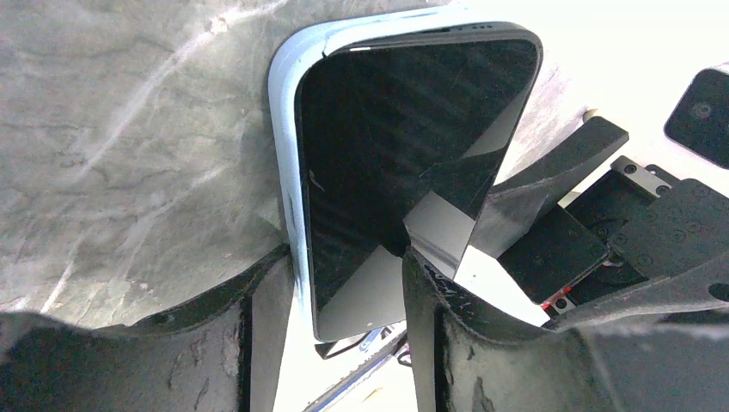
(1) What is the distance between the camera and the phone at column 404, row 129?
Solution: 12.2cm.
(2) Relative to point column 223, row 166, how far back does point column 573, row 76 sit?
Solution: 22.1cm.
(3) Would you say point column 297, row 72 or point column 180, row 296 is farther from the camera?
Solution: Point column 180, row 296.
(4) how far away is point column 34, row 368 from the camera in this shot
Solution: 3.5cm.
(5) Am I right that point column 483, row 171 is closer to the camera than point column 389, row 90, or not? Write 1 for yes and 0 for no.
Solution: 0
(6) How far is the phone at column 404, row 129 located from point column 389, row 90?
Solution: 1.7cm.
